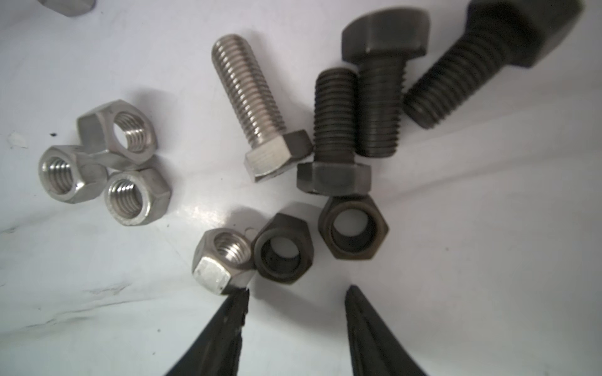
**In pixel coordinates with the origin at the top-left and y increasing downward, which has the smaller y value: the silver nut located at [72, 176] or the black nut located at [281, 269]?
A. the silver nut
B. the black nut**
A

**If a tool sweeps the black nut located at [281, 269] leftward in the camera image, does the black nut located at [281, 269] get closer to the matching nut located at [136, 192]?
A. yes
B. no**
A

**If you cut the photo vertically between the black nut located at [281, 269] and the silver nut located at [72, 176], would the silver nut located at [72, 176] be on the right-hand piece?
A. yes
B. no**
B

